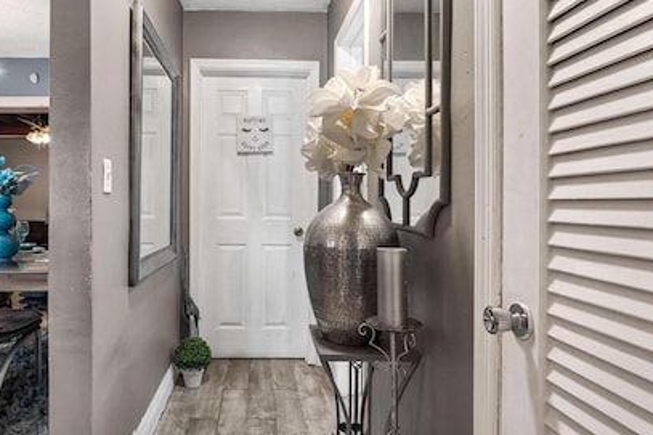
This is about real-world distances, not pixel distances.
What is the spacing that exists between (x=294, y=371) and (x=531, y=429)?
265 cm

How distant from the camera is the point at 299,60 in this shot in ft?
11.6

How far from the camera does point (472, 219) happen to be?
48.0 inches

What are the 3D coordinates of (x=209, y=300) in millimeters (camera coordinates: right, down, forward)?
(-820, 578, 3603)

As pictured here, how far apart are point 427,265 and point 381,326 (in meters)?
0.31

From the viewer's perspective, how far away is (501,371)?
1.06 metres

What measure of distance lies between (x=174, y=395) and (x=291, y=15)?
2.55 meters

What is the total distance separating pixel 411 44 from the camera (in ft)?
5.48

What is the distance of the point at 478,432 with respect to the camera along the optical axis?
113 cm

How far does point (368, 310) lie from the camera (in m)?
1.46

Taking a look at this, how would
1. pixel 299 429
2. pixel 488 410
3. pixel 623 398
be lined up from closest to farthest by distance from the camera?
pixel 623 398 → pixel 488 410 → pixel 299 429

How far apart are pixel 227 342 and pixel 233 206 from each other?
3.13ft

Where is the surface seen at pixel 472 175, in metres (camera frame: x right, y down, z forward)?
(0.32, -0.09, 1.23)

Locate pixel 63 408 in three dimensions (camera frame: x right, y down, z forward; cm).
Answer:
(-82, 59, 156)

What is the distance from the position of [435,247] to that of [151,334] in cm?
165

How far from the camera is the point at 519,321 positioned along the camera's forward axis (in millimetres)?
965

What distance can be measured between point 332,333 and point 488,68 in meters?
0.80

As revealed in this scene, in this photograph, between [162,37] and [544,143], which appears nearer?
[544,143]

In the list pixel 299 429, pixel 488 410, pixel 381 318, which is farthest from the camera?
pixel 299 429

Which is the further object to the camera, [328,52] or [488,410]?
[328,52]

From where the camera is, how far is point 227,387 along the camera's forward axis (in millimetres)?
3122

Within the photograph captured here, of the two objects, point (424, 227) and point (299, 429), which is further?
point (299, 429)

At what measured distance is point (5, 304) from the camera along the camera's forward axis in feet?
14.1
